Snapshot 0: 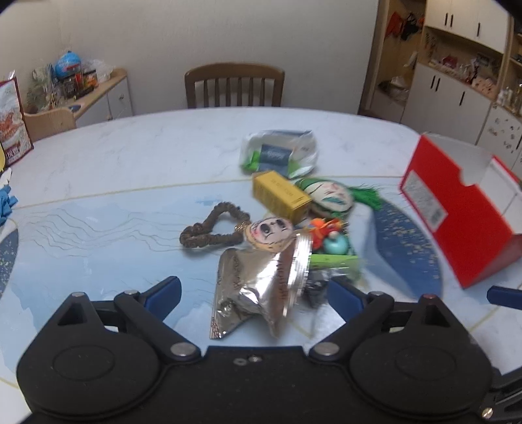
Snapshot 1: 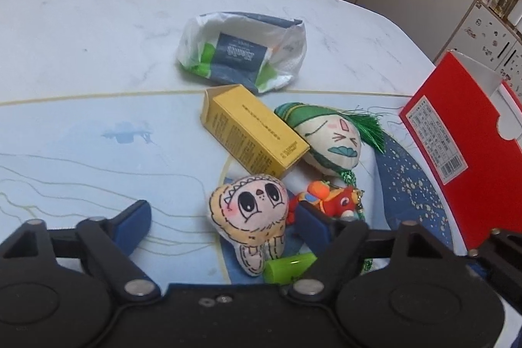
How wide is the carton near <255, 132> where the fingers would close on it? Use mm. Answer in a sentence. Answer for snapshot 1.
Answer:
To fit around the carton near <255, 132>, the fingers should spread 42mm.
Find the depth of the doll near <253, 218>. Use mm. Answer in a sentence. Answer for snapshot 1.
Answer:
The distance between the lens and the doll near <253, 218> is 148mm.
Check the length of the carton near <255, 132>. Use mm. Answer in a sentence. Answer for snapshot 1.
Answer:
In the real world, the longest dimension of the carton near <255, 132> is about 79mm.
